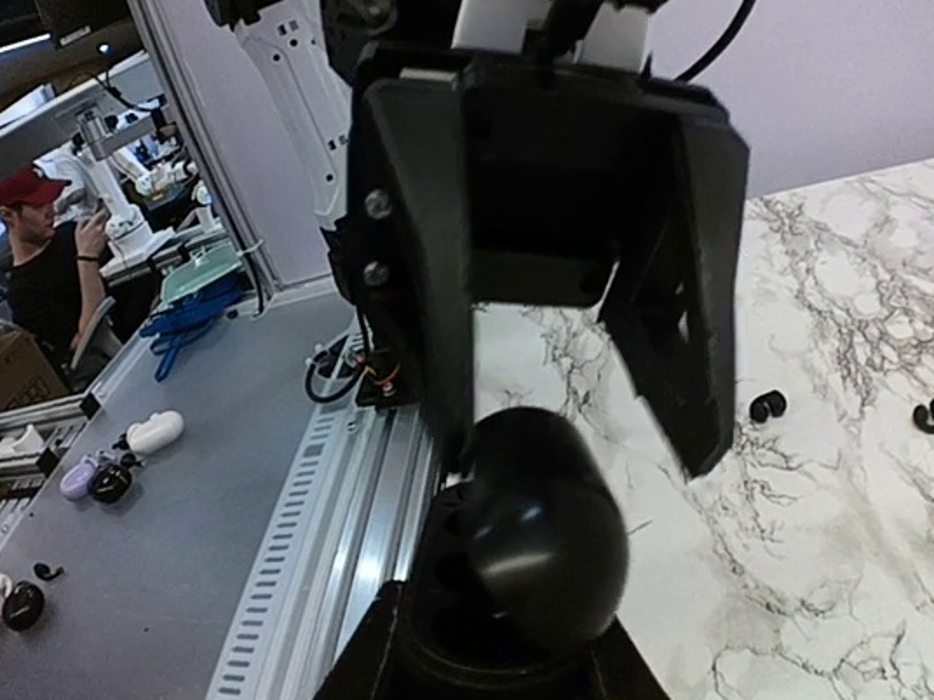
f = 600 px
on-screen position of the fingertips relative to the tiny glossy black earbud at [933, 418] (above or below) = below
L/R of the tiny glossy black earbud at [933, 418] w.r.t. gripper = right
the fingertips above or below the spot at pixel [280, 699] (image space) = above
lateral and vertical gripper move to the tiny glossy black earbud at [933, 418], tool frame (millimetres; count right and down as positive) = (290, 114)
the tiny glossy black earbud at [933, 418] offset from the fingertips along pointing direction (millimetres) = 179
